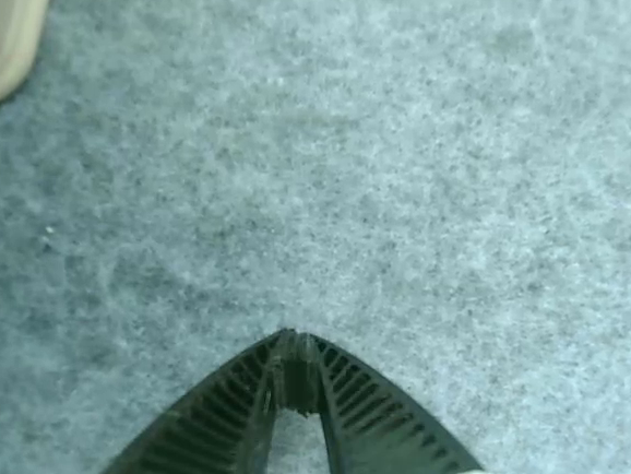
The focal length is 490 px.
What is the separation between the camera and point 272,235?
0.131 m

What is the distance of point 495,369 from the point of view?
0.133 meters

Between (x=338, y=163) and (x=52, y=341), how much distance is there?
8.5 centimetres

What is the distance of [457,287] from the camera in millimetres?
135

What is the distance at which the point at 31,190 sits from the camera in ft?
0.415

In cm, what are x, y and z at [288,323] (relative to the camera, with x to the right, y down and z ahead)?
(-0.7, 2.3, 12.9)

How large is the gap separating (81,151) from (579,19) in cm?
14.4

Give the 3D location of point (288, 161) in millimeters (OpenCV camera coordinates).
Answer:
(-7, -20, 133)

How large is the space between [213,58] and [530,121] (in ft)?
0.296

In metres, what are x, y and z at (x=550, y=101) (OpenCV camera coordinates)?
(0.068, -0.039, 0.141)

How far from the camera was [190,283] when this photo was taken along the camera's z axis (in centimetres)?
12.8

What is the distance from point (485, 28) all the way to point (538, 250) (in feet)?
0.214

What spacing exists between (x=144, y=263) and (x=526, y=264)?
10.4cm

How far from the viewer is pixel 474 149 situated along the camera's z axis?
0.454 feet

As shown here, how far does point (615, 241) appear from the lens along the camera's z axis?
0.460 ft

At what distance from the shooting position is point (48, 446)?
121 millimetres

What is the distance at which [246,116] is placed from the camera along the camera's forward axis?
0.133 metres

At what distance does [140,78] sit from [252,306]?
0.066 m
